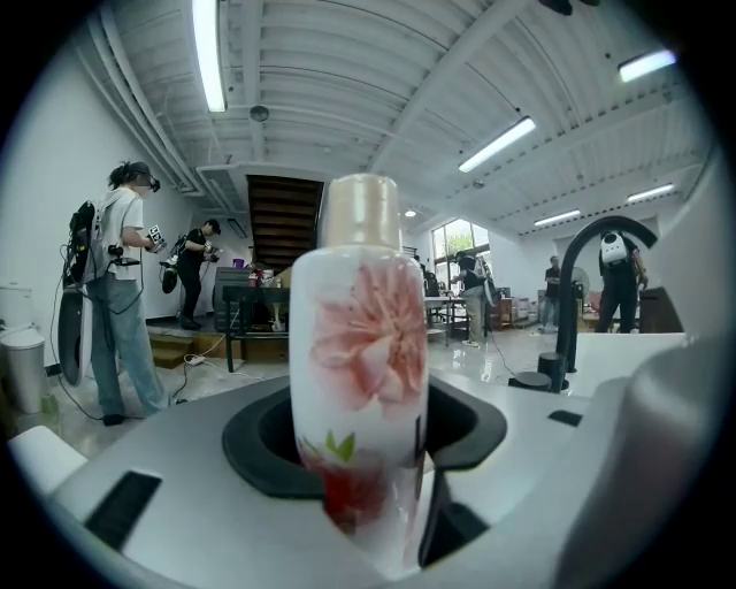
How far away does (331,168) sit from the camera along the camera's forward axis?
7.579ft

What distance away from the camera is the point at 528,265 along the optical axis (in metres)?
4.52

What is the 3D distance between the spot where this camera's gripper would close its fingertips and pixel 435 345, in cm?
293.3

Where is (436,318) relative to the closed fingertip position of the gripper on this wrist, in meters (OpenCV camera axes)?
(1.555, 0.545, 3.634)

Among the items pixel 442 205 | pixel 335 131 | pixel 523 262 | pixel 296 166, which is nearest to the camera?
pixel 335 131

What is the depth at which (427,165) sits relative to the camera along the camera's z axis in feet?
7.85

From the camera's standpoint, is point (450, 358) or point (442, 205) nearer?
point (450, 358)

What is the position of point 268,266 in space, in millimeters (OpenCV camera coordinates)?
(-1834, -473, 2946)

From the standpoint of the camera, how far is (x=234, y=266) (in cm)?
207.2

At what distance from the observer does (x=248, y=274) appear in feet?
6.54

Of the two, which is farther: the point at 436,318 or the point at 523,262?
the point at 523,262

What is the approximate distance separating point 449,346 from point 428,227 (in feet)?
14.70

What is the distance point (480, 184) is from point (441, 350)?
270.8 centimetres

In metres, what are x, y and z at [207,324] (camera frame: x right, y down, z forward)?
(-2.185, 0.456, 1.851)

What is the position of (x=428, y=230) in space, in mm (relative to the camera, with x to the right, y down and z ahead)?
(2154, -2164, 5749)

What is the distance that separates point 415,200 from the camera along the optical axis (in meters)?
3.07

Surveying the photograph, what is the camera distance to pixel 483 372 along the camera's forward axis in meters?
1.51

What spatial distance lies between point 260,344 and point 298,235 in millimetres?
2398

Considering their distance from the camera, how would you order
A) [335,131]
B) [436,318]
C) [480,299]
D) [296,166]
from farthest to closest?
[436,318], [480,299], [296,166], [335,131]

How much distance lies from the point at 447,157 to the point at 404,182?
36.74 inches

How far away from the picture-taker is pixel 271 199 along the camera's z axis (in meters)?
2.71

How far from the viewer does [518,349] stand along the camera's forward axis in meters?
2.08

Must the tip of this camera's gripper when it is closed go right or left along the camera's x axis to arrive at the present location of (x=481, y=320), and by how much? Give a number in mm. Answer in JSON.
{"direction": "right", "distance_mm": 1960}

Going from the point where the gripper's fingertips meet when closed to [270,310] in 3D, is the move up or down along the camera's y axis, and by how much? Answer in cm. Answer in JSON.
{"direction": "down", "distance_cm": 17.4}

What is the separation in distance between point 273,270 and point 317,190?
1649mm

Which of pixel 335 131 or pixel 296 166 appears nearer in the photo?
pixel 335 131

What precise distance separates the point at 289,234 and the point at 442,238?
4939mm
